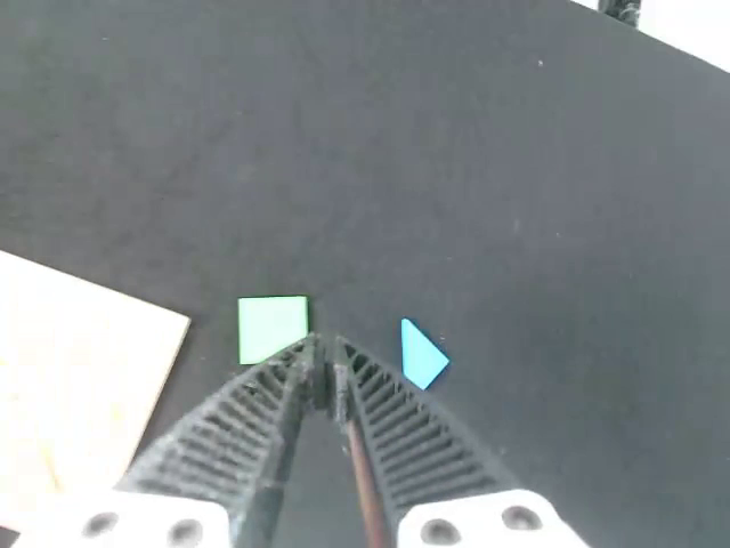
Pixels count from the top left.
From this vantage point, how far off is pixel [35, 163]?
The range from the camera to pixel [35, 163] is 283 mm.

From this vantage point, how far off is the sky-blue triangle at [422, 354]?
The range from the camera to the sky-blue triangle at [422, 354] is 300 mm.

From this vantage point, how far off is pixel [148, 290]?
The range from the camera to pixel [148, 290] is 284 mm.

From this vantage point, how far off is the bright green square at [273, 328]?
The range from the camera to the bright green square at [273, 328] is 285 mm.

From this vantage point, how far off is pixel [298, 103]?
The range from the camera to pixel [298, 103] is 307 mm.

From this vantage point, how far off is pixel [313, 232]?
The range from the camera to pixel [313, 232] is 300 mm.

